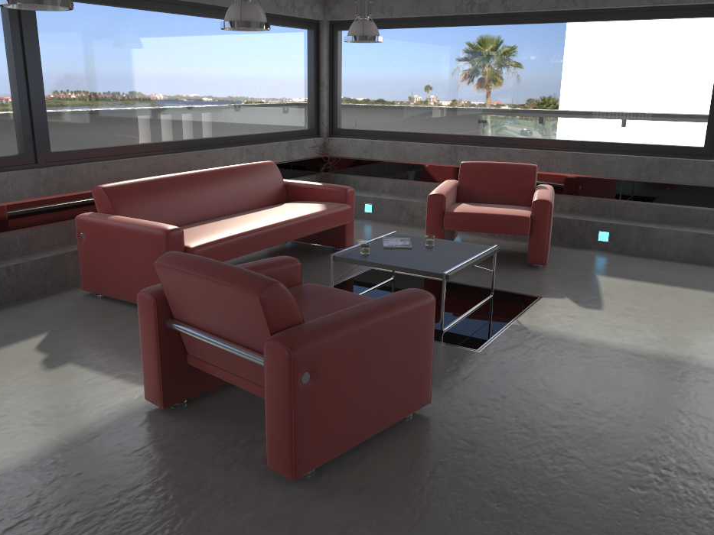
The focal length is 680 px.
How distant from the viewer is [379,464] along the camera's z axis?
3115mm

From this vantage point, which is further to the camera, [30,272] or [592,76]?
[592,76]

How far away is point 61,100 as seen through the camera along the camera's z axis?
5.91 m

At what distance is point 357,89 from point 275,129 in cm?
129

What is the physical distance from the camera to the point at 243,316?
297 centimetres

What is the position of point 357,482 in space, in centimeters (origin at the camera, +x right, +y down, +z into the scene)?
(0, 95, 297)

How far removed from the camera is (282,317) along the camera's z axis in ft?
9.54

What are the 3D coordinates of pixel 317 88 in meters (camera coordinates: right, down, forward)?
(-0.53, -2.39, 9.06)

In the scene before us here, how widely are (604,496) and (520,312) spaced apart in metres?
2.41

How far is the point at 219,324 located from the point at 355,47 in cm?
655

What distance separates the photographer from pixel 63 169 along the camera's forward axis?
19.2 ft

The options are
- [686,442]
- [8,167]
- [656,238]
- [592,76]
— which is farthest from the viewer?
[592,76]

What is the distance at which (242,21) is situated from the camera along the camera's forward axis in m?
5.10

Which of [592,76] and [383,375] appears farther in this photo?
[592,76]

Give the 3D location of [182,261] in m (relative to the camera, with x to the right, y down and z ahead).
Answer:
(-0.82, -0.03, 3.19)

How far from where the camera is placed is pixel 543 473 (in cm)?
307

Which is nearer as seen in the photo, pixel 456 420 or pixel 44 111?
pixel 456 420

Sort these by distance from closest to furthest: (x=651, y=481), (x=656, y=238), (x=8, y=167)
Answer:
(x=651, y=481), (x=8, y=167), (x=656, y=238)

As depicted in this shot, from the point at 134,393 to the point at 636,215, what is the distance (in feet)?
18.7

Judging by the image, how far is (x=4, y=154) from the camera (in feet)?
18.2

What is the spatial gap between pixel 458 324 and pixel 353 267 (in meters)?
1.73

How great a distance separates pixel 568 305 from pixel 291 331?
322 cm

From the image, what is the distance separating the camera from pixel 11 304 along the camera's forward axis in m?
5.24
